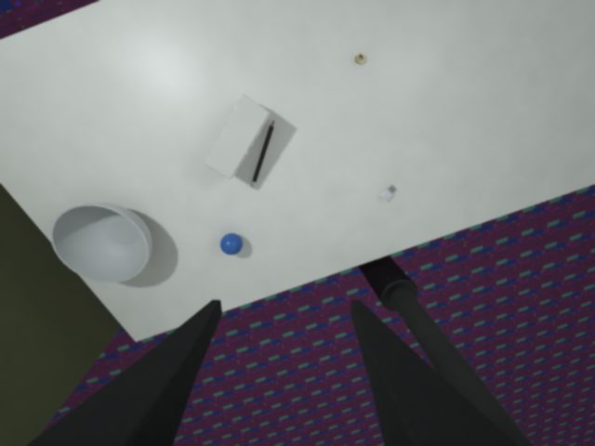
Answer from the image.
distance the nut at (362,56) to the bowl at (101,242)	56.2 centimeters
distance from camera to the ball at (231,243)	43.7 centimeters
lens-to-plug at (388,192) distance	46.3 centimeters
